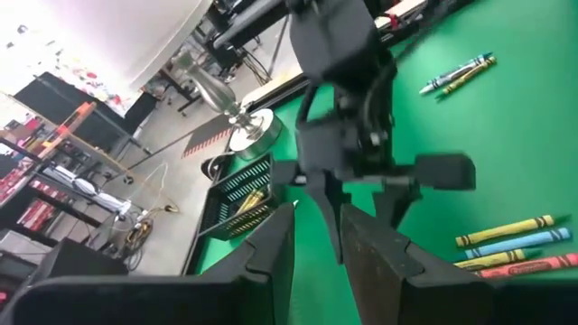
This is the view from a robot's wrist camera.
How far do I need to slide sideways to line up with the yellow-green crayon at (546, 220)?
For the yellow-green crayon at (546, 220): 20.7 cm right.
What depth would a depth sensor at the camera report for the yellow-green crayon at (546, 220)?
24.7 cm, roughly.
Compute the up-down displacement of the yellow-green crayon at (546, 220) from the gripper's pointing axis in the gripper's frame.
Jog 7.4 cm down.
